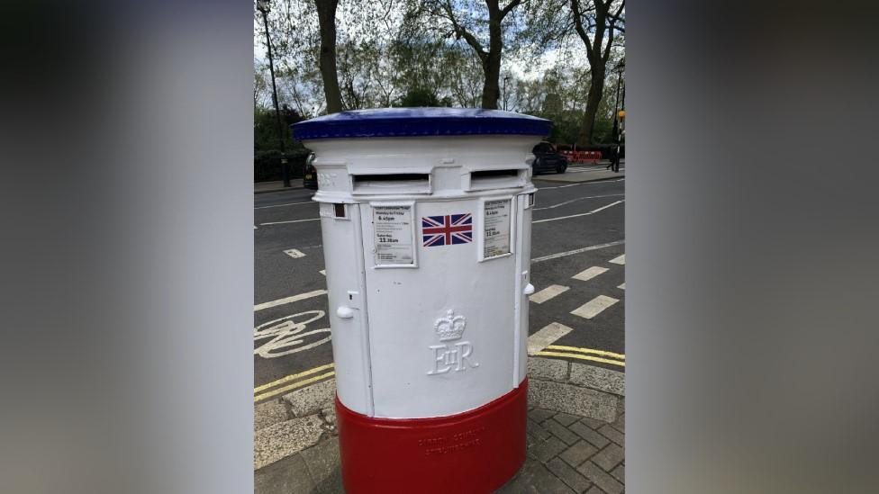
Looking at the picture, what's the actual width of the white postbox body near (x=425, y=267)? [m] 0.78
farther from camera: the blue postbox lid or the red postbox base? red postbox base
Longest visible extent of the white postbox body near (x=425, y=267)? [m] 1.10
How long is the blue postbox lid at its longest point? [m] 0.93
what depth is the white postbox body near (x=425, y=267) at
[m] 1.93
